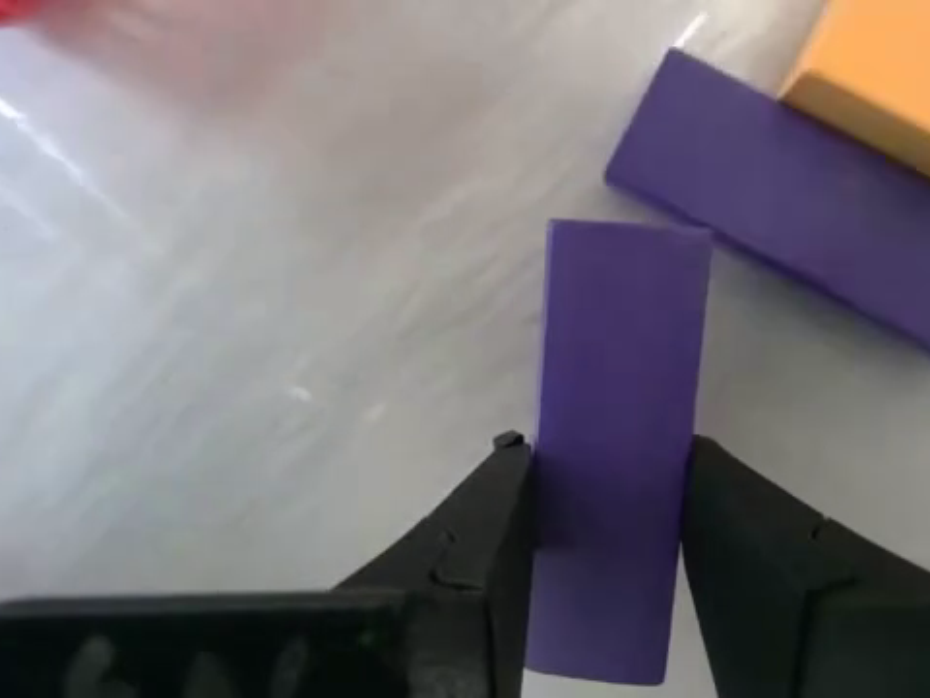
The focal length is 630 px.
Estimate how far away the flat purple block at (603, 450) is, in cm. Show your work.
True size ≈ 2.3 cm
Endpoints: (535, 445), (687, 458)
Size in pixels = √((687 − 535)² + (458 − 445)²) = 153 px
Distance = focal length × true size ÷ size in pixels = 630 × 2.3 ÷ 153 = 9.5 cm
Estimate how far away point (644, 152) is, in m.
0.11
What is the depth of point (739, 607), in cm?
7.4
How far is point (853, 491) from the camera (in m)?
0.13
